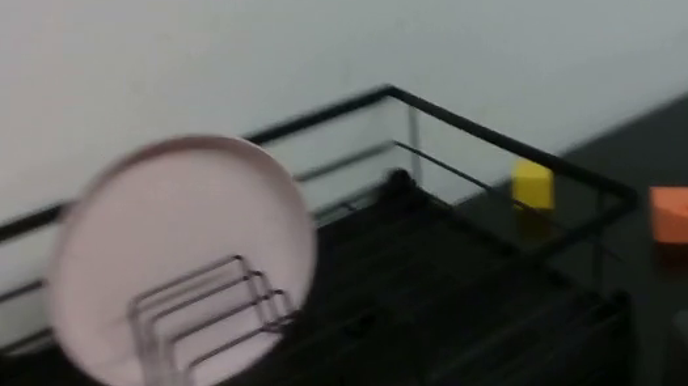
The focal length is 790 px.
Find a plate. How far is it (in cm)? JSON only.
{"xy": [190, 204], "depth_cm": 59.6}
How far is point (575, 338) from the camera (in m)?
0.62
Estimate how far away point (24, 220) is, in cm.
62.0
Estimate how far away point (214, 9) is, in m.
0.65
